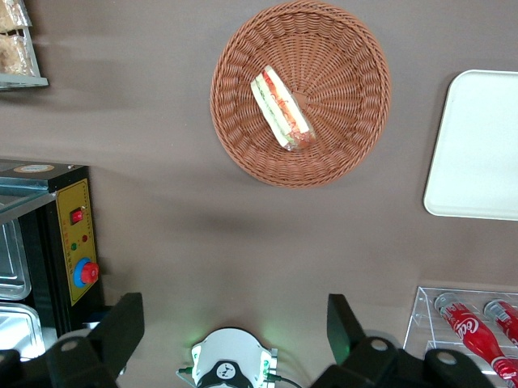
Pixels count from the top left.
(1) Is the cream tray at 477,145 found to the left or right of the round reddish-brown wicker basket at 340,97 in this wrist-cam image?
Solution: right
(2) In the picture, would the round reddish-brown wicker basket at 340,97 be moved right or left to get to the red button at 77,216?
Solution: left
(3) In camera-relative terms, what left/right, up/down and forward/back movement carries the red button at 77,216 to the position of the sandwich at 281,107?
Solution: right: 37.8 cm; up: 17.2 cm; back: 11.0 cm
